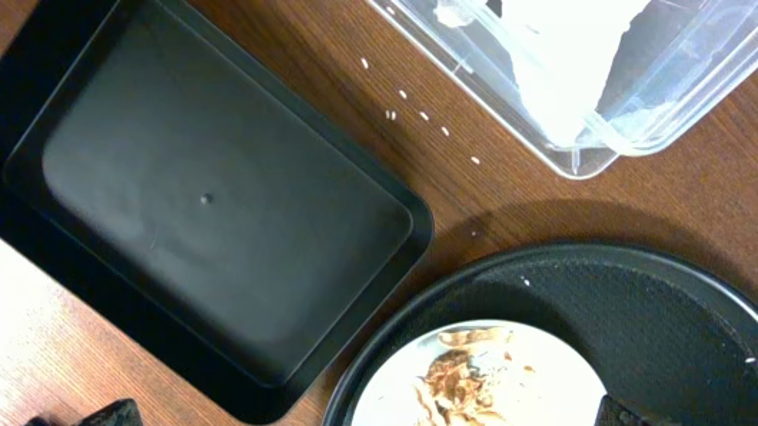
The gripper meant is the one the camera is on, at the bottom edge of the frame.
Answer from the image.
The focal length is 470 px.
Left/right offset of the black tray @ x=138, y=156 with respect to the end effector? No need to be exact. 16 centimeters to the left
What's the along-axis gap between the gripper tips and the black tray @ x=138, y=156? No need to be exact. 25 centimeters
